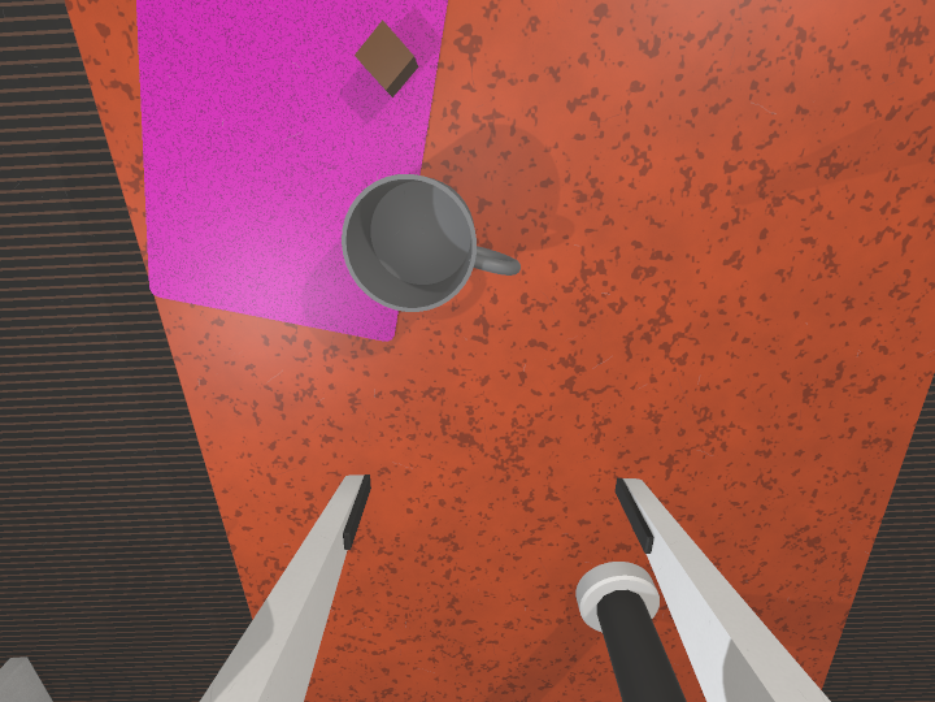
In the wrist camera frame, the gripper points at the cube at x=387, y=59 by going up.
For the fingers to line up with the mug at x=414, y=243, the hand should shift 2 inches to the left.
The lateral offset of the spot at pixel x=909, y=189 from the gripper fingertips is 14 inches to the right.
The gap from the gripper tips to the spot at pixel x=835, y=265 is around 16 inches.
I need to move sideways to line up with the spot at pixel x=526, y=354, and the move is 2 inches to the right.
